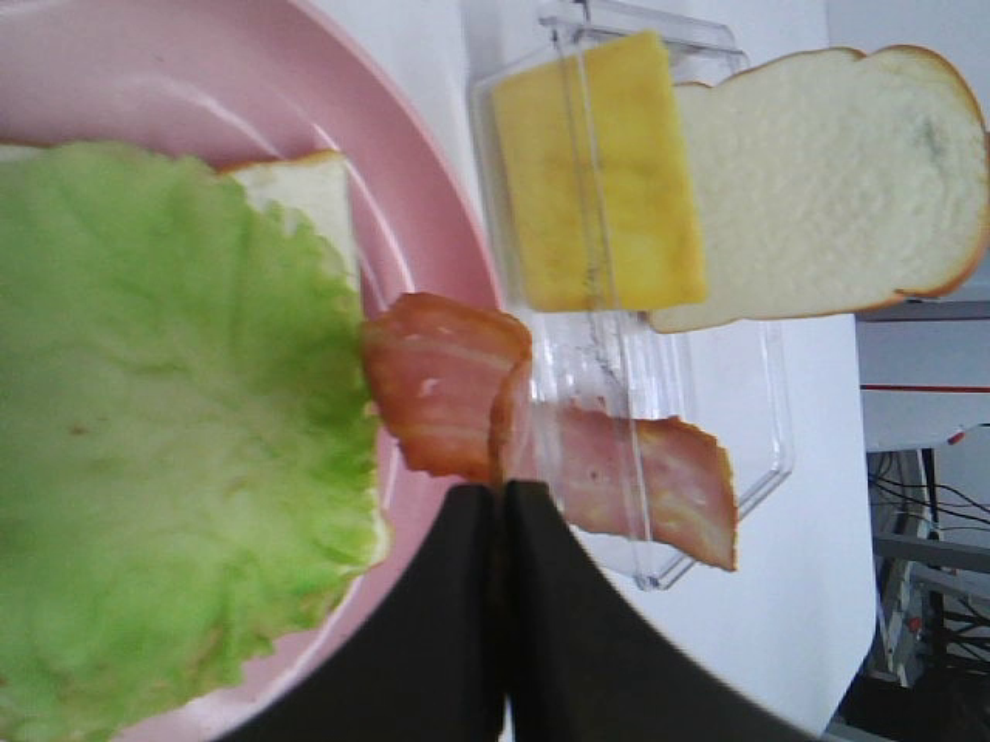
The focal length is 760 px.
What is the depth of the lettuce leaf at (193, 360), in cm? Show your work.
True size ≈ 11.2 cm
Edges: (193, 159), (193, 696)
Size in the image = 696 - 159 = 537 px
Distance from the camera = focal length × true size / size in the image = 760 × 11.2 / 537 = 15.9 cm
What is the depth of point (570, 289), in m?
0.255
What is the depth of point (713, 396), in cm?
40.1
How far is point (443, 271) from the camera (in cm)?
22.7
